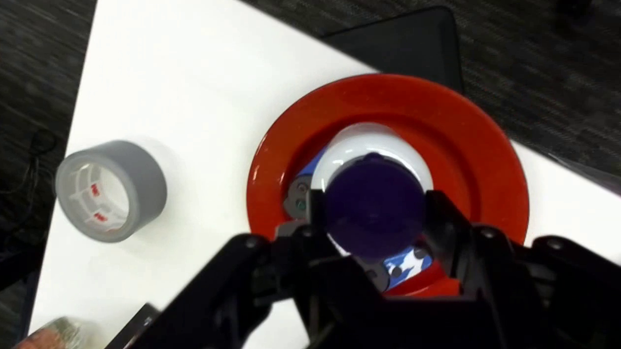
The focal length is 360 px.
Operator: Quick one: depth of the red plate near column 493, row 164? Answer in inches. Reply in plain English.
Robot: The camera is separated from the red plate near column 493, row 164 by 12.3 in.
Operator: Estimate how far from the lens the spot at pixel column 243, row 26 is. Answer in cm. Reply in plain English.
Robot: The camera sees the spot at pixel column 243, row 26 at a depth of 34.0 cm.
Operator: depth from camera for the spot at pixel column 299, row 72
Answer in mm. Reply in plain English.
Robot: The spot at pixel column 299, row 72 is at a depth of 342 mm.
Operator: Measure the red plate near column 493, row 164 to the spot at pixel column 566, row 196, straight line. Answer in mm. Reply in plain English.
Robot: A string stretched from the red plate near column 493, row 164 to the spot at pixel column 566, row 196 would measure 79 mm.
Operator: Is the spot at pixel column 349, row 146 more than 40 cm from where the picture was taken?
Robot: Nope
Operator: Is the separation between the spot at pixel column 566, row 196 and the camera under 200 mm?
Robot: Nope
